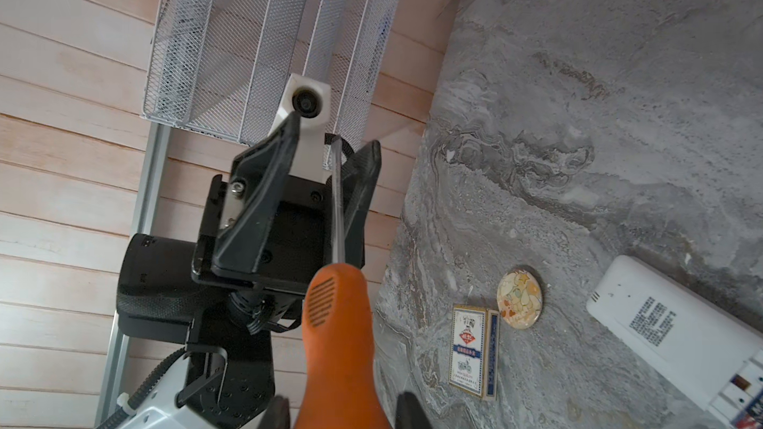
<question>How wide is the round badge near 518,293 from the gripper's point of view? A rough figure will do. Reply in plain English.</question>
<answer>Edge to edge, the round badge near 518,293 spans 5 centimetres.</answer>
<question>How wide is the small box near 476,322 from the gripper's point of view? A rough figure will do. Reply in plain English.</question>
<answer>Edge to edge, the small box near 476,322 spans 5 centimetres.</answer>
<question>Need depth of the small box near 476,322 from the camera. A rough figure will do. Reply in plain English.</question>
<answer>Seen from the camera, the small box near 476,322 lies at a depth of 41 centimetres.</answer>
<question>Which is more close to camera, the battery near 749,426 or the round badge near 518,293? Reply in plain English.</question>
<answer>The nearer to the camera, of the battery near 749,426 and the round badge near 518,293, is the battery.</answer>
